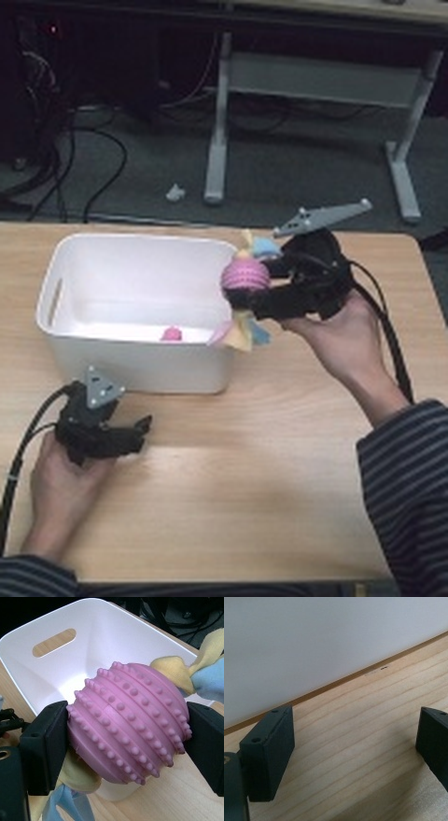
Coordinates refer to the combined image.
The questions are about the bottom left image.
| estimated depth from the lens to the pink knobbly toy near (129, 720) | 8.5 cm |
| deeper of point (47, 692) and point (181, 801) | Point (47, 692) |
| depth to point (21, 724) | 31.3 cm |
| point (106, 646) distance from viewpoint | 37.3 cm |
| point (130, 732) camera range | 8.5 cm |
